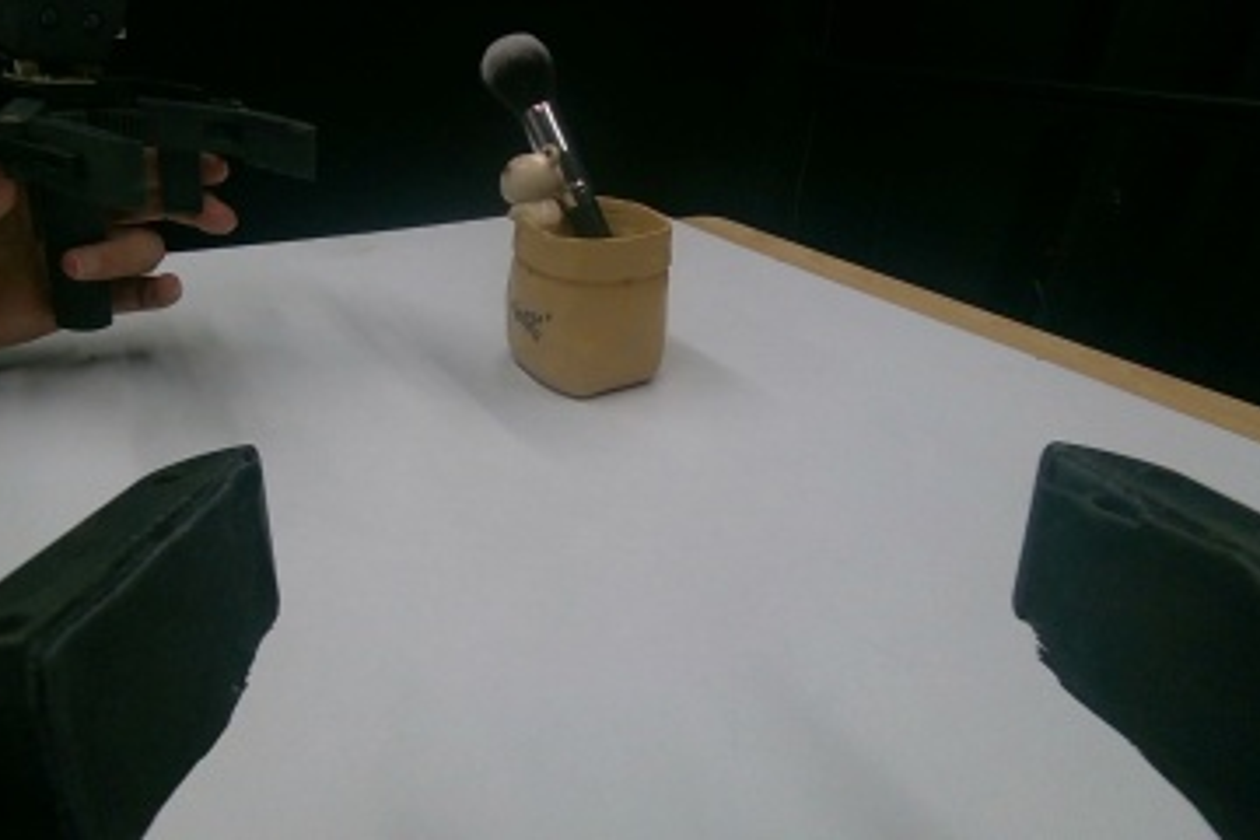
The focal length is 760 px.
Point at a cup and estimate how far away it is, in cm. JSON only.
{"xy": [586, 285], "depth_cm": 33.5}
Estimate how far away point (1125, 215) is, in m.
1.160
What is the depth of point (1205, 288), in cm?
113.8
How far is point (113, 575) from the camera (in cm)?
6.3
